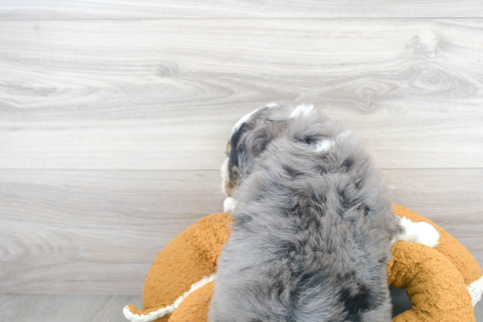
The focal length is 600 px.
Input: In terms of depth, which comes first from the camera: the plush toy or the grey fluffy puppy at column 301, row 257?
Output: The grey fluffy puppy.
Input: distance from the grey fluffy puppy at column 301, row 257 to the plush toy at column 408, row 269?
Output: 16.6 cm.
